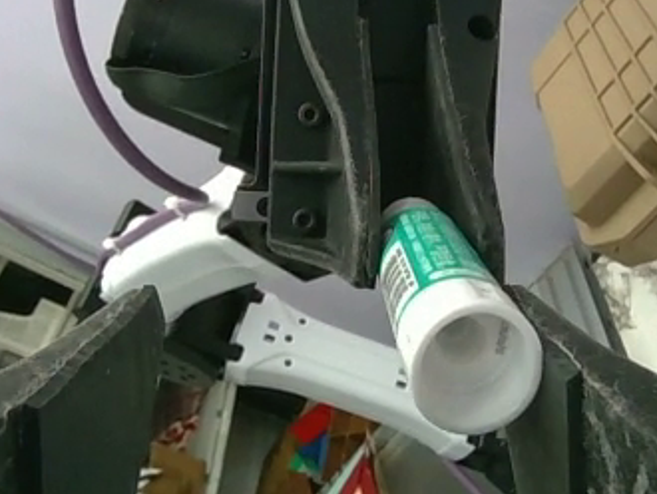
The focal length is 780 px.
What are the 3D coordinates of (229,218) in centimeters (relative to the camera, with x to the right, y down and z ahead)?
(-5.2, -1.6, 41.3)

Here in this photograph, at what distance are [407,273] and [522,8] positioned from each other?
663 millimetres

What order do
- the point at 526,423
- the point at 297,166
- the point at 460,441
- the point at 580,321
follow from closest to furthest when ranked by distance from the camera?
the point at 526,423 → the point at 297,166 → the point at 460,441 → the point at 580,321

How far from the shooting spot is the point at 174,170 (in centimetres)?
80.8

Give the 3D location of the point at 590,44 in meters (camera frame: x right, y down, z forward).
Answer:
(0.189, -0.146, 0.549)

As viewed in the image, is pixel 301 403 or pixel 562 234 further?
pixel 301 403

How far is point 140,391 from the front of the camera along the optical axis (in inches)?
5.22

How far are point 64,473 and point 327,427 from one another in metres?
2.862

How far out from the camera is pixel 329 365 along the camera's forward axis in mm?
580

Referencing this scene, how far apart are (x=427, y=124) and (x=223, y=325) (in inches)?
15.97

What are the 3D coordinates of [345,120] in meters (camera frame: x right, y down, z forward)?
(0.004, -0.030, 0.181)

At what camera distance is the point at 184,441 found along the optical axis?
3.013 m

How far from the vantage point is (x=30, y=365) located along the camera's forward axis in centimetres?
10.7

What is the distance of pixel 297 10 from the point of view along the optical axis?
7.97 inches

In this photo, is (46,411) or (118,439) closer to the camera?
(46,411)

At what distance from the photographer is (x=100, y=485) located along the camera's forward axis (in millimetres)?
114

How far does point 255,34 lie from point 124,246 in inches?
10.16

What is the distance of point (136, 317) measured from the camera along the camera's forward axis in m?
0.130

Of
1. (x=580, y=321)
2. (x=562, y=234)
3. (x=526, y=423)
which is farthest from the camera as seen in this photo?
(x=562, y=234)

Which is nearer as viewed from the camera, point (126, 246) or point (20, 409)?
point (20, 409)

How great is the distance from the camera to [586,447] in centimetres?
8.9

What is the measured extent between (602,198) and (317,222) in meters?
0.309

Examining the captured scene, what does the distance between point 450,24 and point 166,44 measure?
13.8 cm
